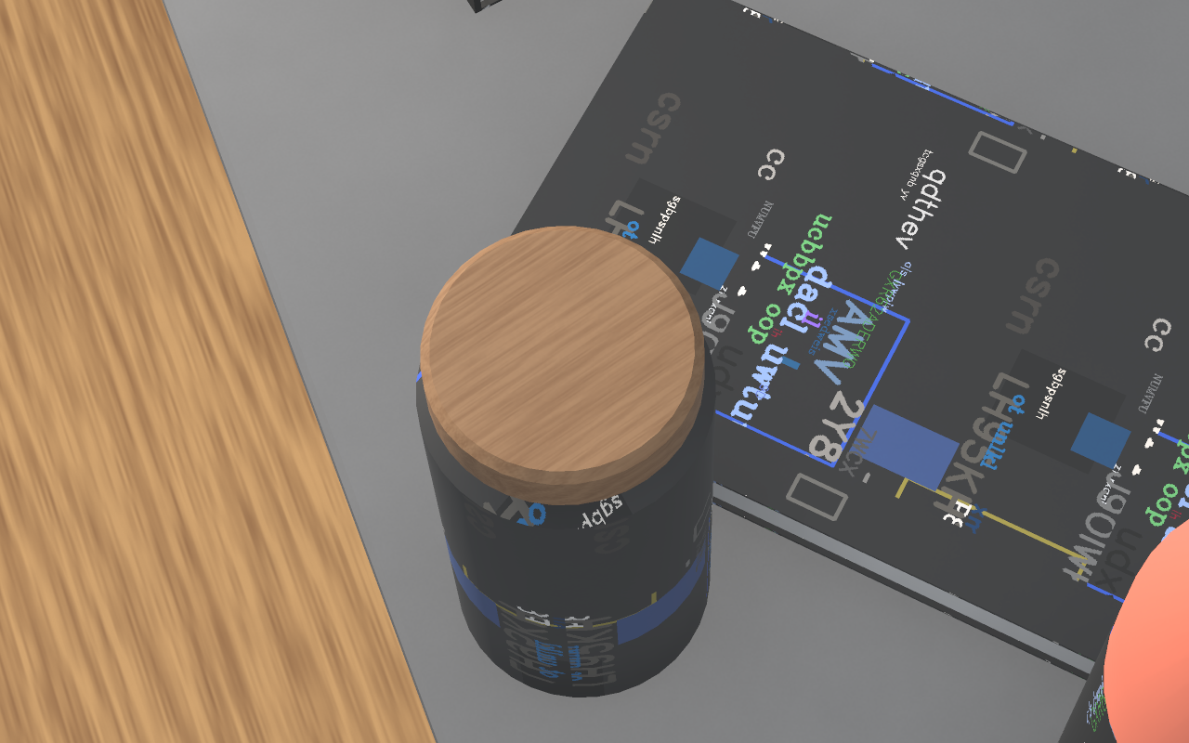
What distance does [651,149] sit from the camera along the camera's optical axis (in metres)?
0.684

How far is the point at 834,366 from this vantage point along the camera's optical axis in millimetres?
658

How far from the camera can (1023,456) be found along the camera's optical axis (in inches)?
25.44

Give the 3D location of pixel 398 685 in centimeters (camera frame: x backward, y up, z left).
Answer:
(-163.0, -19.5, 12.2)

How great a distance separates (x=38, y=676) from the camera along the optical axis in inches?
64.55

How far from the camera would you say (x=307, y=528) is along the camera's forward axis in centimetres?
167.5

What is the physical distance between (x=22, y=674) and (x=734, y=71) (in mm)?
1060

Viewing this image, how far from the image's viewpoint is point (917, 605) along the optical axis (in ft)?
2.124

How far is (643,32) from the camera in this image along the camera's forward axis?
699 mm

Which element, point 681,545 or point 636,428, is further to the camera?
point 681,545

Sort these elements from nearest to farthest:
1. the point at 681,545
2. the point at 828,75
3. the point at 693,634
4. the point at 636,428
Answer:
the point at 636,428
the point at 681,545
the point at 693,634
the point at 828,75

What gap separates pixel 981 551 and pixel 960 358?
2.02 inches

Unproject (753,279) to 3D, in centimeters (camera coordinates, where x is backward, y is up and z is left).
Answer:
(-66.8, 2.3, -4.0)

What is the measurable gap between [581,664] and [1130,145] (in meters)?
0.213

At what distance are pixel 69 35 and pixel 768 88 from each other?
1223 millimetres

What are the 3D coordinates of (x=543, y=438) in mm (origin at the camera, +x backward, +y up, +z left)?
(-517, -13, 10)

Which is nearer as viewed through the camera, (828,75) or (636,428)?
(636,428)

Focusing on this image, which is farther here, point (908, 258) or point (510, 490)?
point (908, 258)

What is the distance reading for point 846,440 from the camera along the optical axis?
649 millimetres

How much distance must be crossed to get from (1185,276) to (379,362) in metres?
0.206

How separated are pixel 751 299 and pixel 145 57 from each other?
1225 mm

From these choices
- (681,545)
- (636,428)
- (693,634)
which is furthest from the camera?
(693,634)

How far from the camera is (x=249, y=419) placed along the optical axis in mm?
1707
